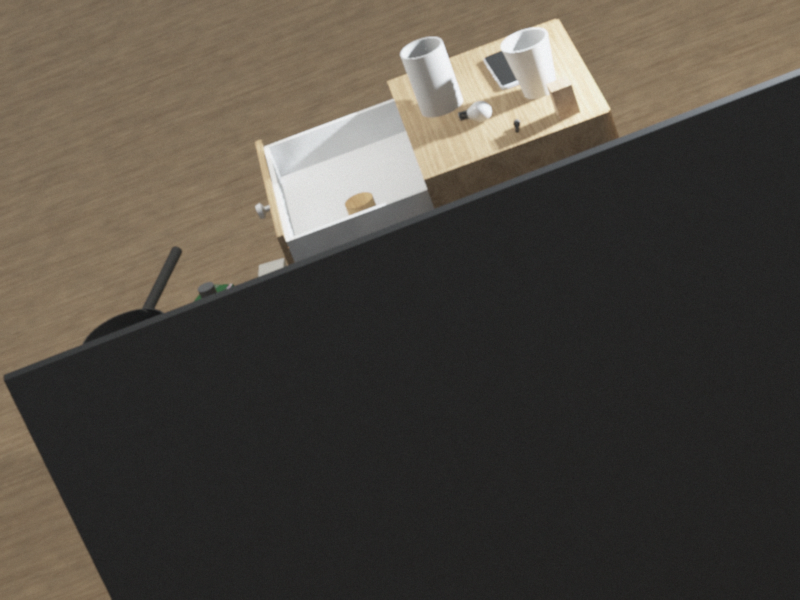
Operator: Would the block located at <563, 98> be more than 6.1 meters from the camera in this shot?
Robot: no
Operator: Does the gap between the lens and point <79, 323> exceed 4 meters?
Robot: yes
Operator: Quick check: how far is point <425, 203> from the cylinder located at <359, 203>? Measure in meters. Tell me briefly.
Robot: Looks like 0.15 meters.
Operator: How long would a straight line from the block located at <563, 98> to the mug located at <431, 77> be? Measure in meters. Tell me briefly.
Robot: Straight line: 0.26 meters.
Operator: Give the depth of point <425, 203> relative to the camera. Measure in meters. Tell me briefly.
Robot: Roughly 3.90 meters.
Operator: What depth would a depth sensor at the camera report for the bulb located at <476, 112>? Measure in meters. Tell me briefly.
Robot: 3.95 meters or so.
Operator: What is the depth value of the mug located at <431, 77>? Measure in meters. Tell me briefly.
Robot: Roughly 4.00 meters from the viewpoint.
Operator: How far into the scene is the cylinder located at <359, 203>, counting from the camera? Measure in meters. Answer in a sentence.
Robot: Its depth is about 4.01 meters.
